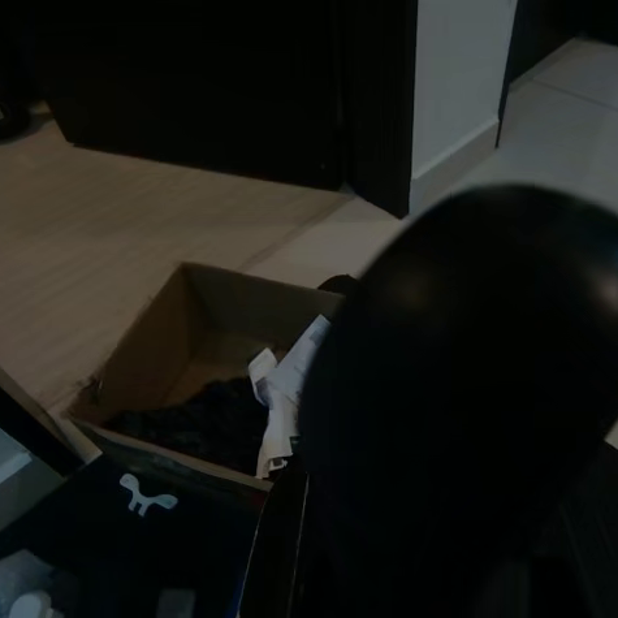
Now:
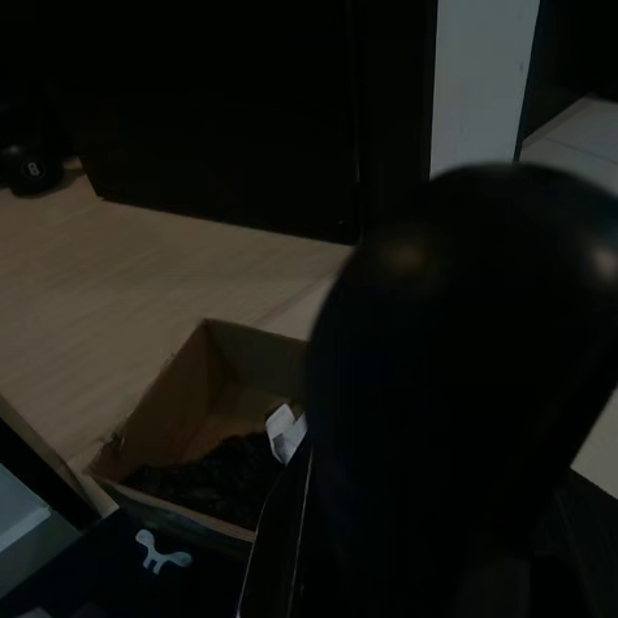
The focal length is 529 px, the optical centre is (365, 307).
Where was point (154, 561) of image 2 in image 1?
[139, 504]
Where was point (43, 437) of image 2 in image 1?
[22, 387]
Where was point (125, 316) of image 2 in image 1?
[102, 265]
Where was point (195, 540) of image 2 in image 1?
[180, 482]
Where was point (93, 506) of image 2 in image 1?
[75, 452]
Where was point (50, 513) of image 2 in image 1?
[30, 458]
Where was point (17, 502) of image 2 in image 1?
out of view
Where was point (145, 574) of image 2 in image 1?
[130, 516]
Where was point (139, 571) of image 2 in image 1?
[125, 514]
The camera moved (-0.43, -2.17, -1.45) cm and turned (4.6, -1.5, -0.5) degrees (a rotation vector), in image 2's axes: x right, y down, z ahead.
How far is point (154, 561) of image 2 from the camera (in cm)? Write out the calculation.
Same point in image 1: (139, 504)
Lens distortion: small
Without the rotation = (139, 504) rotated by (-4.6, 1.5, 0.5) degrees = (146, 549)
Parallax in y = 549 - 561 = -12 px
Pixels from centre = 549 - 307 = 242 px
Depth = (focal length * move down - pixels from centre * move ahead) / parallax = (529 * (-2.17) - 242 * (-1.45)) / (-12) = (-1147.93 - (-350.9)) / (-12) = -797.03 / (-12) = 66.4 cm
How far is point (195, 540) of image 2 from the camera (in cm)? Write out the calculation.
Same point in image 1: (180, 482)
Lens distortion: small
Without the rotation = (180, 482) rotated by (-4.6, 1.5, 0.5) degrees = (188, 527)
Parallax in y = 527 - 540 = -13 px
Pixels from centre = 527 - 307 = 220 px
Depth = (focal length * move down - pixels from centre * move ahead) / parallax = (529 * (-2.17) - 220 * (-1.45)) / (-13) = (-1147.93 - (-319)) / (-13) = -828.93 / (-13) = 63.8 cm
